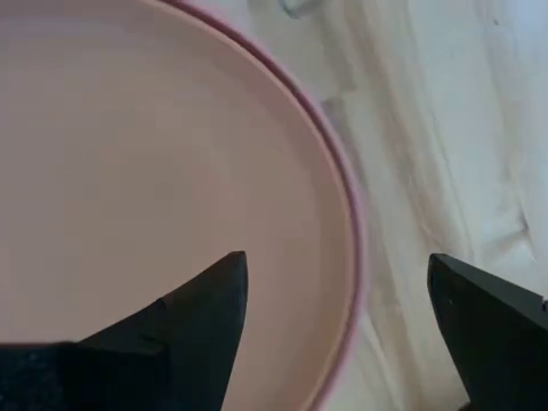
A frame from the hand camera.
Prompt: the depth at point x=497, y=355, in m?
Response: Looks like 0.071 m.

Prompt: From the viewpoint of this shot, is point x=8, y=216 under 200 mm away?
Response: yes

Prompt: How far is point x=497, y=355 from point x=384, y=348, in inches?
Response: Around 6.1 in, point to point.

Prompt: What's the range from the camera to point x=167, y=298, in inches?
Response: It's about 3.0 in away.

